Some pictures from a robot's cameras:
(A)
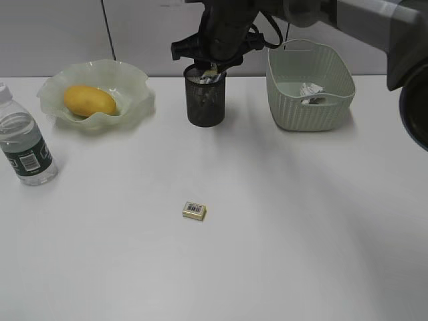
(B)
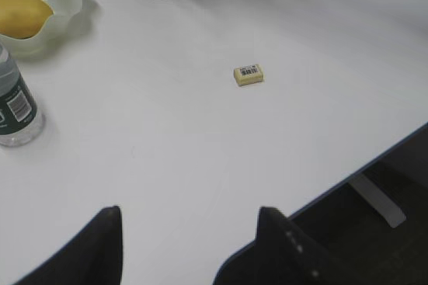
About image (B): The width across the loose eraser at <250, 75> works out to 0.9 in.
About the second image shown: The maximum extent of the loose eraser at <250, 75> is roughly 1.4 in.
